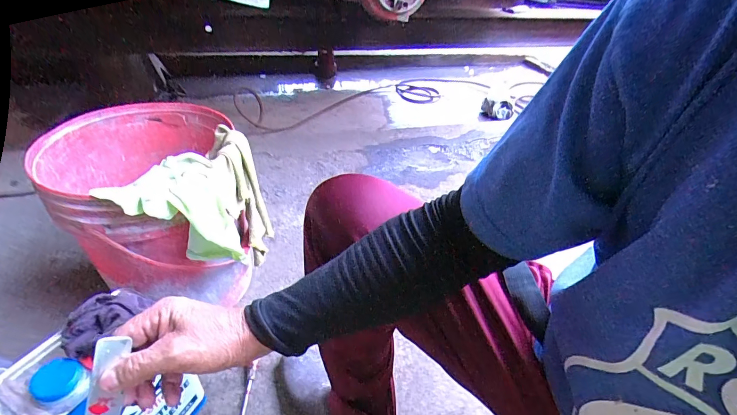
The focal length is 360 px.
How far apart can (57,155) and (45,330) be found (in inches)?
14.57

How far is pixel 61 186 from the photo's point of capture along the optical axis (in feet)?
2.02

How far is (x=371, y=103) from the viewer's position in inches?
79.18

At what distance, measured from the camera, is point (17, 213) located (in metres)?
0.99

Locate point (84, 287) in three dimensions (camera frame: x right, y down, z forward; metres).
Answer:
(-0.632, 0.177, 0.800)

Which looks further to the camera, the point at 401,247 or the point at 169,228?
the point at 169,228

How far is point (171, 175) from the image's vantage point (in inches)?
20.88

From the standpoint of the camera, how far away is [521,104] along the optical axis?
218.1 centimetres

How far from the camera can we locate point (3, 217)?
0.97 m

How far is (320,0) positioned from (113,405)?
1248 mm

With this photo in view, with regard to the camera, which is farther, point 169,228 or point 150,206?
point 169,228

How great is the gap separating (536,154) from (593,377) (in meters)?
0.14

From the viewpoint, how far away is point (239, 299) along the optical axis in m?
0.79

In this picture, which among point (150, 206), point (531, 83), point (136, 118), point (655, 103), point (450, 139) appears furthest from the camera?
point (531, 83)

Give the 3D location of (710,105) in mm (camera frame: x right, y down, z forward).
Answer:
(142, -42, 150)

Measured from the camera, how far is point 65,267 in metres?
0.84

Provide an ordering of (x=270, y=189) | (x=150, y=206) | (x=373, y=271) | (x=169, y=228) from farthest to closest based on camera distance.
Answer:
1. (x=270, y=189)
2. (x=169, y=228)
3. (x=150, y=206)
4. (x=373, y=271)

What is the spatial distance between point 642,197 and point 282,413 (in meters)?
0.64

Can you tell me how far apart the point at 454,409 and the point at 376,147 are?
1.00m

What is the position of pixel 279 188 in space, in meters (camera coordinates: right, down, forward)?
(-0.286, -0.060, 1.154)

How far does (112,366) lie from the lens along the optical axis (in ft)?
0.95

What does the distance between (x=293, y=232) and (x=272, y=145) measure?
486 mm
